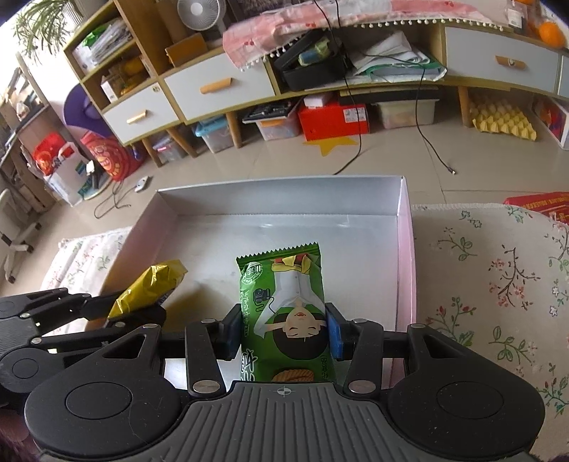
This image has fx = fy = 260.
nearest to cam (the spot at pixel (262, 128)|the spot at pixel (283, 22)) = the spot at pixel (283, 22)
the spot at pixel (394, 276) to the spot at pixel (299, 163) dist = 28 inches
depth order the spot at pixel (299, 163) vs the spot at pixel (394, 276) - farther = the spot at pixel (299, 163)
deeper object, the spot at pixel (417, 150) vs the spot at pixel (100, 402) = the spot at pixel (417, 150)
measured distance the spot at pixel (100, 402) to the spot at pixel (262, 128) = 38 inches
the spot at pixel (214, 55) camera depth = 26 inches
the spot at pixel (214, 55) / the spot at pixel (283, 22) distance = 9 inches
